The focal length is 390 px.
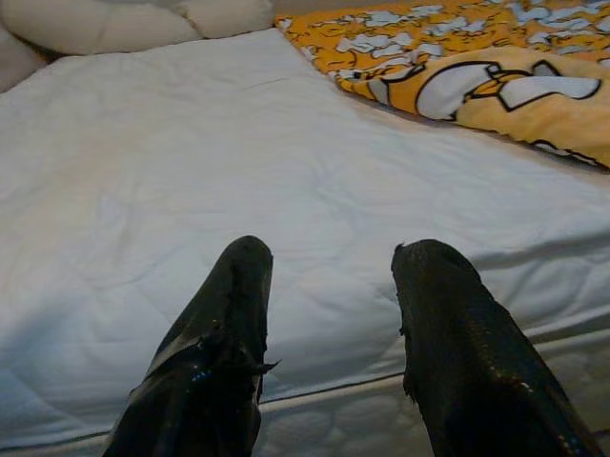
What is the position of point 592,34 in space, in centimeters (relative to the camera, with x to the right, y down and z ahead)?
(61.6, -40.9, 82.7)

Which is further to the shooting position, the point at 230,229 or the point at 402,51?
the point at 402,51

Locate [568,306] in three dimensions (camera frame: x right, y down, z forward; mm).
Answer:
(253, 77, 369)

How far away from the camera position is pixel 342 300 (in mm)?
340

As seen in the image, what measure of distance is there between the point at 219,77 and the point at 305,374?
694mm

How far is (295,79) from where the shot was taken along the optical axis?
2.545ft

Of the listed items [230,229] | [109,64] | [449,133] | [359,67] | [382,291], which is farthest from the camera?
[109,64]

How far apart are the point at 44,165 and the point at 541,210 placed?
64.8cm

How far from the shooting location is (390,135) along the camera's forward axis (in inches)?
21.43

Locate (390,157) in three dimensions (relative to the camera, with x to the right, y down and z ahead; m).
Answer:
(0.110, -0.088, 0.498)

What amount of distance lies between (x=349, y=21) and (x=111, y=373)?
113.3 cm

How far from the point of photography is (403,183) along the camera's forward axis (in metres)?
0.450

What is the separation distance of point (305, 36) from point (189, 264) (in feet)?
2.803

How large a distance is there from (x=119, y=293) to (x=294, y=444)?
0.220 m

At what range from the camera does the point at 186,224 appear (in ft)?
1.390

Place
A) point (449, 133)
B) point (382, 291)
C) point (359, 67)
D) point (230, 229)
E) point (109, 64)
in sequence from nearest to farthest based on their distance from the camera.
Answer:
point (382, 291), point (230, 229), point (449, 133), point (359, 67), point (109, 64)

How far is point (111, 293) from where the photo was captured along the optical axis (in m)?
0.353

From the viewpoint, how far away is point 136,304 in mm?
344

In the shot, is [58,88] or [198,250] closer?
[198,250]

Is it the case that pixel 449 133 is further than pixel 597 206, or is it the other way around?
pixel 449 133

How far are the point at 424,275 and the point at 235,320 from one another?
0.041 metres

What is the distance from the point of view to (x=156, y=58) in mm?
1010

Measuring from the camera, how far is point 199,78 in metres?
0.842
